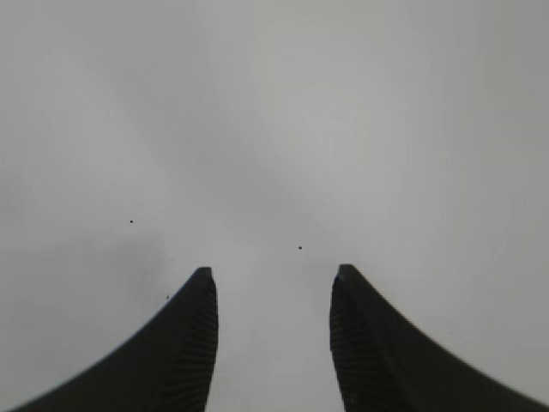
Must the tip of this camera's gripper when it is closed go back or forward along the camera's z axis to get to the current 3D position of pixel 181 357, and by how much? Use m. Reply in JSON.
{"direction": "back", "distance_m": 0.044}

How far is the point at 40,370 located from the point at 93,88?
161 millimetres

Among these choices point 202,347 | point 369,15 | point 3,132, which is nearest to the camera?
point 202,347

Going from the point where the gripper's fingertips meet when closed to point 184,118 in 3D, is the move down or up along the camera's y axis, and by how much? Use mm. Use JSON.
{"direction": "up", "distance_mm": 66}

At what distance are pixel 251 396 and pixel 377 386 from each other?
0.702 ft

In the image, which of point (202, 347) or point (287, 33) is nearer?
point (202, 347)

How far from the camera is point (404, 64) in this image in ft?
0.873

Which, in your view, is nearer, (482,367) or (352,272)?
(352,272)

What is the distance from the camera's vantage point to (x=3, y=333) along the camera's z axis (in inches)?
9.19

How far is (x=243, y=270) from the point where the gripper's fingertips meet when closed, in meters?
0.140

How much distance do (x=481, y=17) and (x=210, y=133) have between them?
19.0cm

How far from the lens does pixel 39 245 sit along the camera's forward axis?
0.233m

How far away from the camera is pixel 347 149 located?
0.264 meters

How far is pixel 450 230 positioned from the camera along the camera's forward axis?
0.283m

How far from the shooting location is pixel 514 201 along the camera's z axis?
0.953 ft

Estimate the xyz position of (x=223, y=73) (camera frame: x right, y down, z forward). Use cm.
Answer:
(-3.1, -6.7, 24.4)

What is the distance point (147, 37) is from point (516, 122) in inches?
9.50

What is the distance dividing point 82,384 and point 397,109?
0.242 meters

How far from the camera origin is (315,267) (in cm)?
26.6

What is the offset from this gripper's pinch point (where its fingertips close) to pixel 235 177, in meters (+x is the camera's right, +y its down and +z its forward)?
(-0.023, -0.033, 0.130)

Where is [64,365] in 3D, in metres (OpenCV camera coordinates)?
(-0.121, 0.100, 0.242)

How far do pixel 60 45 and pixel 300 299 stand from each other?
200mm

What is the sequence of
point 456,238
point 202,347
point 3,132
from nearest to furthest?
point 202,347 → point 3,132 → point 456,238

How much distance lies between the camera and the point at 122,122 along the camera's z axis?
0.235m

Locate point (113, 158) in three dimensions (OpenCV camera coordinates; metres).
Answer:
(-0.091, -0.018, 0.236)

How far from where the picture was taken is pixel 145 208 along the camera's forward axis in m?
0.242
